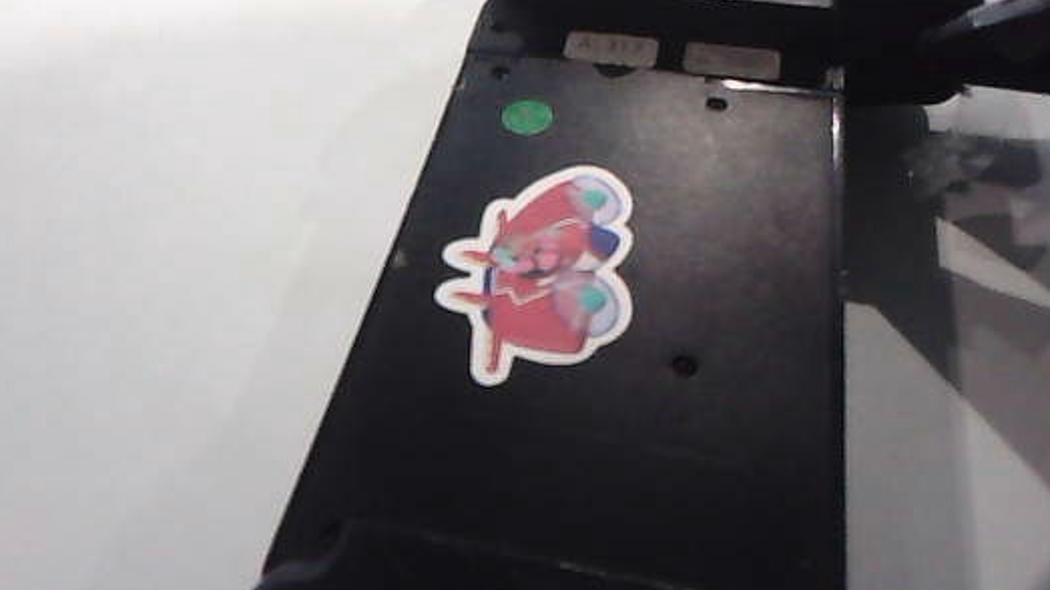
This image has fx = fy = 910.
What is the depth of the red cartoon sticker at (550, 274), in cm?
17.1
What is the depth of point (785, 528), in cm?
13.3
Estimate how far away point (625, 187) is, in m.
0.177
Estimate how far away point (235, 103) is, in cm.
22.7
